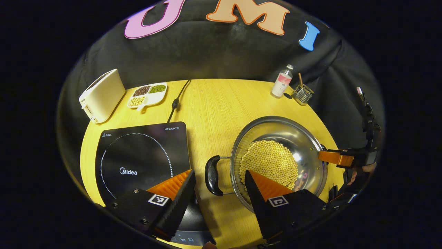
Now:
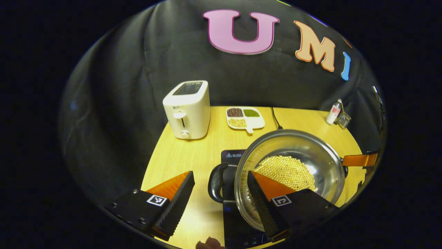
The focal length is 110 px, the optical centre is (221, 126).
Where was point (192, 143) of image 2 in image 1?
[101, 126]
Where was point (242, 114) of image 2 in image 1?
[146, 92]
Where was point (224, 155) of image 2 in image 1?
[102, 135]
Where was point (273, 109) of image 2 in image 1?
[190, 81]
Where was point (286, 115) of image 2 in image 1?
[204, 87]
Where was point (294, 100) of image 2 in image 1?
[222, 70]
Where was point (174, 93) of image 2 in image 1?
[89, 87]
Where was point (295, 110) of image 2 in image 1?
[225, 82]
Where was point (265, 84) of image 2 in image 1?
[175, 56]
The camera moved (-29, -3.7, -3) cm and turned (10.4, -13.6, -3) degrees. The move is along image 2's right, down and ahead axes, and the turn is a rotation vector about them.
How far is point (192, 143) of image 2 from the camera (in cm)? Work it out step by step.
Match in image 1: (101, 126)
Lens distortion: too large to triangulate
Depth ≈ 35.1 cm
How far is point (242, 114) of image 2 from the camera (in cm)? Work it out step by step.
Match in image 1: (146, 92)
Lens distortion: too large to triangulate
Depth ≈ 46.7 cm
